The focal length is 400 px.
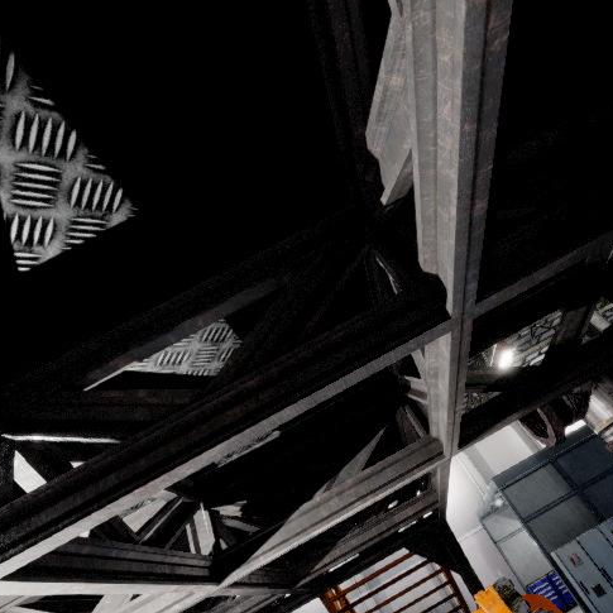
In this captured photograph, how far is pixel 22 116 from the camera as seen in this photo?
3.92 feet

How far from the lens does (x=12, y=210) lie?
1.37 m

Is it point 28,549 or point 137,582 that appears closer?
point 28,549

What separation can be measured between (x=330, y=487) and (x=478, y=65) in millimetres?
3089

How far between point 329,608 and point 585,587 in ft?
27.4

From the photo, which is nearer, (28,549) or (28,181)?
(28,181)

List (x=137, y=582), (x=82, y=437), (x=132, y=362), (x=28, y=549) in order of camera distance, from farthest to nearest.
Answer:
(x=137, y=582) > (x=132, y=362) > (x=82, y=437) > (x=28, y=549)

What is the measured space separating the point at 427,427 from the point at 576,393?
1.21m

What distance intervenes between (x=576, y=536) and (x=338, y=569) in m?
9.90

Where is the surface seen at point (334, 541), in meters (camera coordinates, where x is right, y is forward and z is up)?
(0.32, 4.80, -2.71)

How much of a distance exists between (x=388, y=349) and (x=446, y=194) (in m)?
0.59

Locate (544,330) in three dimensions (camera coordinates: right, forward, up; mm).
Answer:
(11473, 19648, -1127)

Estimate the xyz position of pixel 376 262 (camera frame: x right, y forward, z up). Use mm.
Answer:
(360, 2088, 232)

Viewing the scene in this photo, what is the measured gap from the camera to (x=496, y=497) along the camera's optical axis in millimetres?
15588

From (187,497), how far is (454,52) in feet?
11.1

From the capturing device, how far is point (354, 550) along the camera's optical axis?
4700 millimetres

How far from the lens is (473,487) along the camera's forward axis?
867 inches

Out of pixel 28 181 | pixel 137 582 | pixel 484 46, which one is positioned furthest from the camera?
pixel 137 582

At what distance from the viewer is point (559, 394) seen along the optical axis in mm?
3166

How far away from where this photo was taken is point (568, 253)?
150cm

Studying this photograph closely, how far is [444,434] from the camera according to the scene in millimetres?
2687

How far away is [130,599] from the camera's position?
3.15 meters

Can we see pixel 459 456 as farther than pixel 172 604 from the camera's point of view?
Yes
